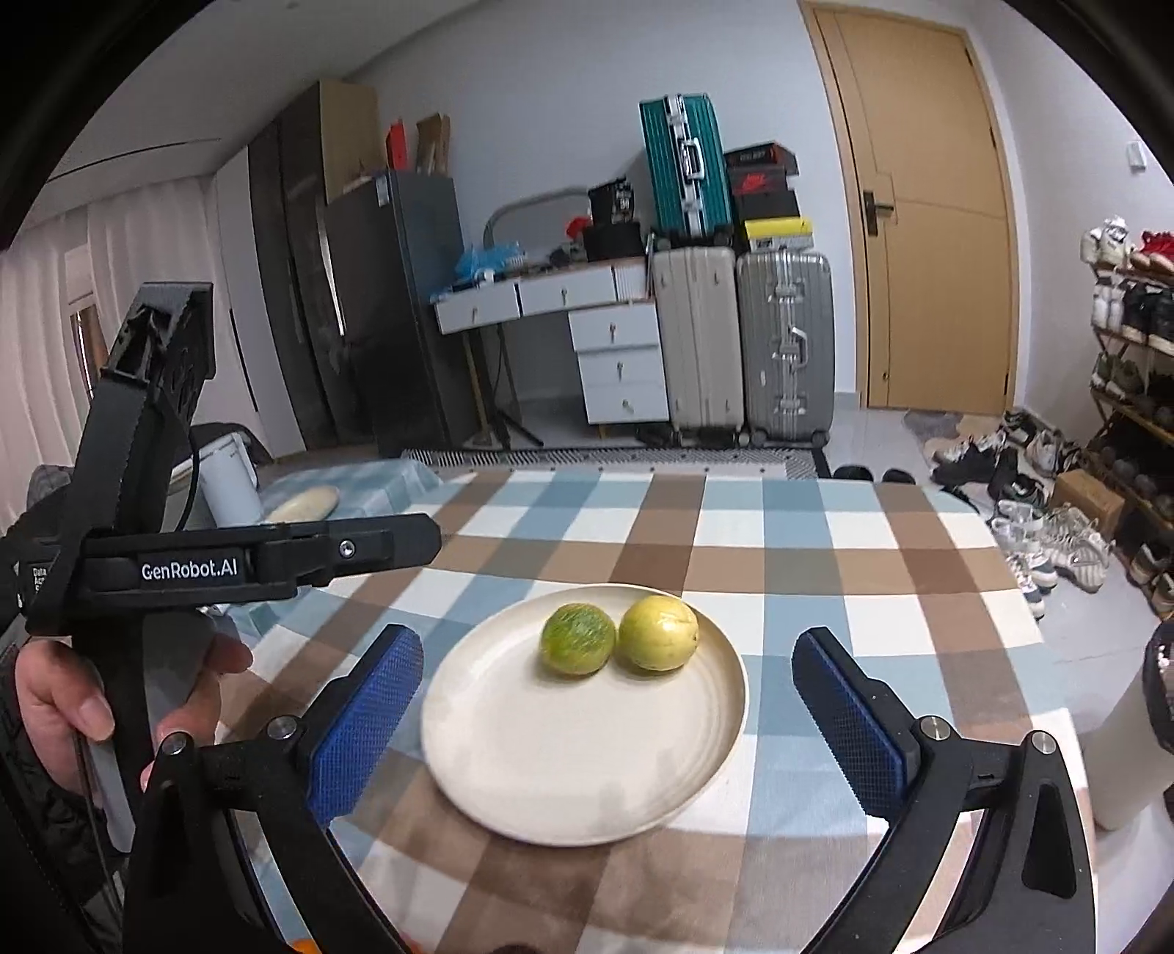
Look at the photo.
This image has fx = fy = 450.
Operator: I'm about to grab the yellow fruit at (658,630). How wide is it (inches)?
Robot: 1.9 inches
